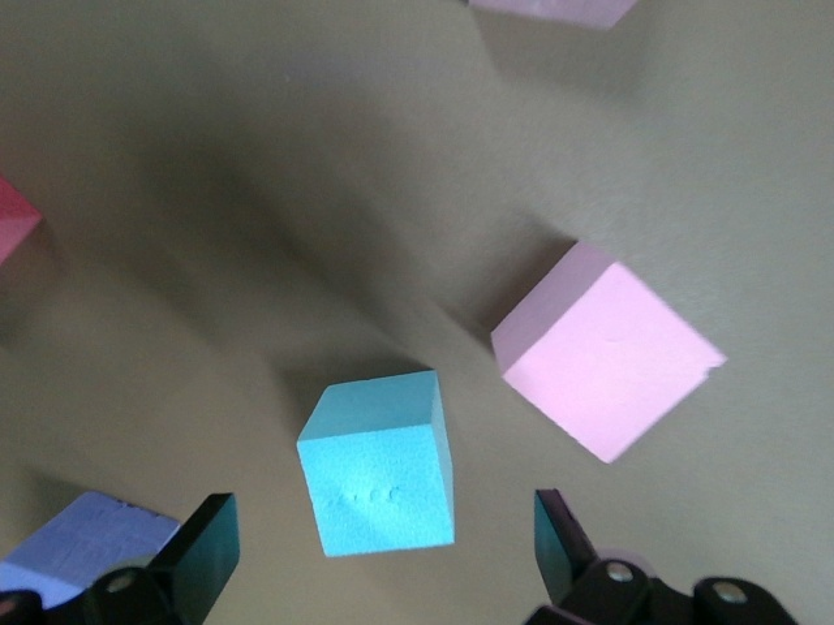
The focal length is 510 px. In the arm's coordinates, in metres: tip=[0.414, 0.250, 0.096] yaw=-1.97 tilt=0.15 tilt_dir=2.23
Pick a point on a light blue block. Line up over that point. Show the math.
Light blue block: pixel (379, 464)
Going straight down, the gripper lands at: (400, 432)
Offset right in the image ≈ -0.009 m
Offset up in the image ≈ -0.015 m
Image right, in the arm's axes = (cos(yaw), sin(yaw)) = (cos(-1.97), sin(-1.97)) = (-0.389, -0.921)
Image up, in the arm's axes = (-sin(yaw), cos(yaw)) = (0.921, -0.389)
Move = offset right × image right + offset up × image up = -0.009 × (-0.389, -0.921) + (-0.015) × (0.921, -0.389) = (-0.010, 0.014) m
New position = tip + move = (0.414, 0.250) + (-0.010, 0.014) = (0.404, 0.264) m
Distance to move = √((-0.010)² + 0.014²) = 0.017 m
Lined up before moving (within 0.02 m)? 0.017 < 0.02, so yes
